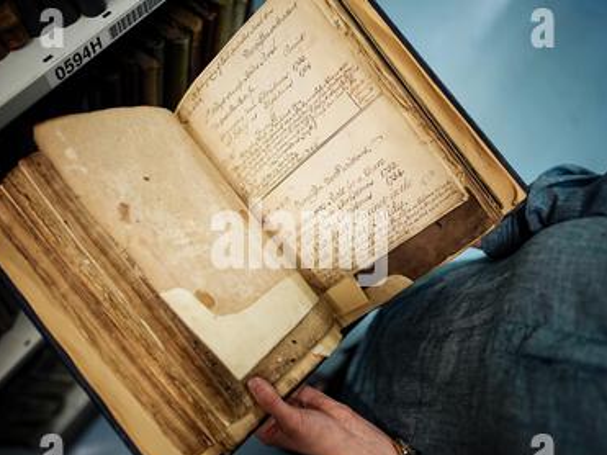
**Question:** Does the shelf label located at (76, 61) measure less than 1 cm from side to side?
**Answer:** no

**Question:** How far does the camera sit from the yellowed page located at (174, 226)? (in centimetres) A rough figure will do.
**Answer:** ~52 cm

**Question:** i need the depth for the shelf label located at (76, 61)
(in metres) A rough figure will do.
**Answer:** ~0.58 m

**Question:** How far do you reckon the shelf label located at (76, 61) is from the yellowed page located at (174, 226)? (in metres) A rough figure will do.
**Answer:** ~0.23 m

